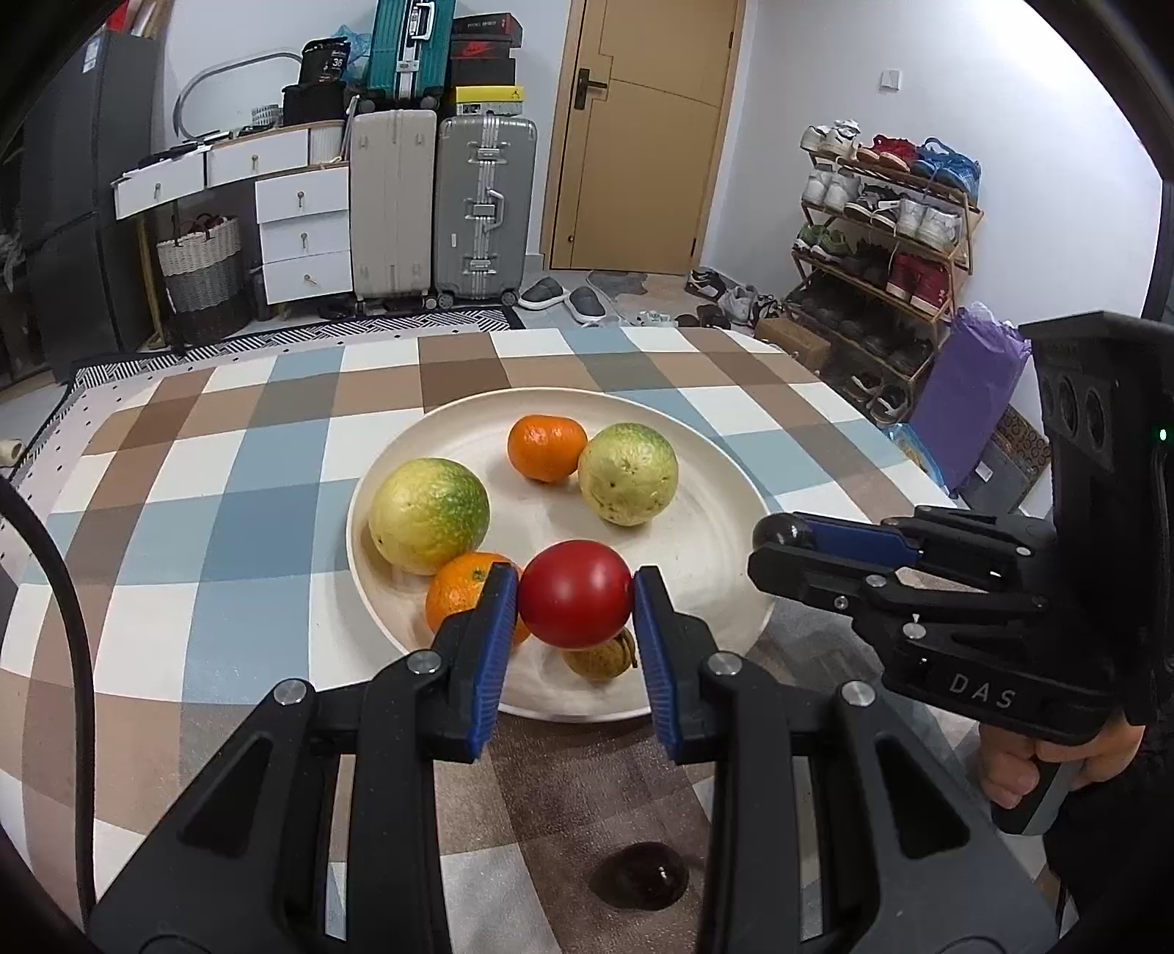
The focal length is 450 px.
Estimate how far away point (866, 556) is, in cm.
18.6
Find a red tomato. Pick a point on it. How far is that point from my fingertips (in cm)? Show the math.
Where the fingertips would meet: at (573, 578), depth ≈ 13.1 cm
Red tomato: at (575, 604), depth ≈ 11.4 cm
Forward = object depth - fingertip depth = 11.4 - 13.1 = -1.7 cm
Right of the fingertips ≈ 0.1 cm
Down from the fingertips ≈ 0.3 cm
Total distance = √(forward² + right² + down²) = √((-1.7)² + 0.1² + 0.3²) = 1.7 cm
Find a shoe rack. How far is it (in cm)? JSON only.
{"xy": [880, 243], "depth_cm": 140.2}
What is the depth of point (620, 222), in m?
2.660
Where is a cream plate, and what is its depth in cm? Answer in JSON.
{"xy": [704, 470], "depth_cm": 28.6}
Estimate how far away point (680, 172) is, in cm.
250.8
